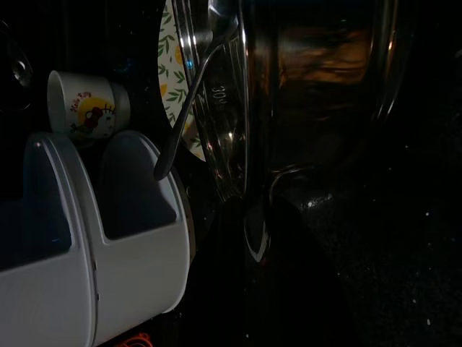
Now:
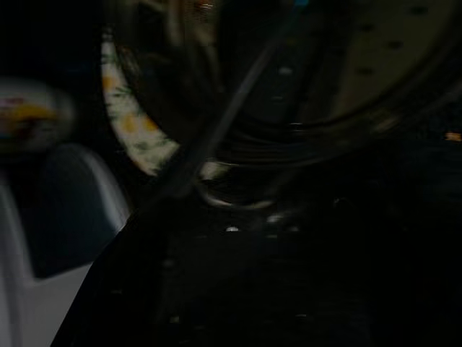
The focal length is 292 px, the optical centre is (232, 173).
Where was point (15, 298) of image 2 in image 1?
[99, 252]
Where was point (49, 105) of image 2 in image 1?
[109, 97]
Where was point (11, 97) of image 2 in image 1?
[81, 91]
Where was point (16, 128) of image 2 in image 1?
[85, 118]
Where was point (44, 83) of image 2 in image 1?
[105, 79]
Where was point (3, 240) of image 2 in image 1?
[88, 206]
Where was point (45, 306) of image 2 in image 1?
[120, 260]
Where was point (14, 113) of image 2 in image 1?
[83, 106]
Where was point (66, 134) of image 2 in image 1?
[123, 123]
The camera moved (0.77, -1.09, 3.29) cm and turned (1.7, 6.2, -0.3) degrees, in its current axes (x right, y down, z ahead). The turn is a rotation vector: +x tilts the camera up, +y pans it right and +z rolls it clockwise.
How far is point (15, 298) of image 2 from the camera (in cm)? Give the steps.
In image 1: (99, 252)
Lens distortion: small
With the camera's turn undone = (99, 252) rotated by (-1.7, -6.2, 0.3) degrees = (57, 265)
Shift in x = 57 - 15 = 42 px
Pixels from centre = 57 - 232 = -175 px
Depth = (focal length * move right - pixels from centre * move ahead) / shift = (292 * 0.77 - (-175) * 3.29) / 42 = (224.84 - (-575.75)) / 42 = 800.59 / 42 = 19.1 cm
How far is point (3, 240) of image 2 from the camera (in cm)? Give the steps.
In image 1: (88, 206)
Lens distortion: small
With the camera's turn undone = (88, 206) rotated by (-1.7, -6.2, 0.3) degrees = (45, 216)
Shift in x = 45 - 3 = 42 px
Pixels from centre = 45 - 232 = -187 px
Depth = (focal length * move right - pixels from centre * move ahead) / shift = (292 * 0.77 - (-187) * 3.29) / 42 = (224.84 - (-615.23)) / 42 = 840.07 / 42 = 20.0 cm
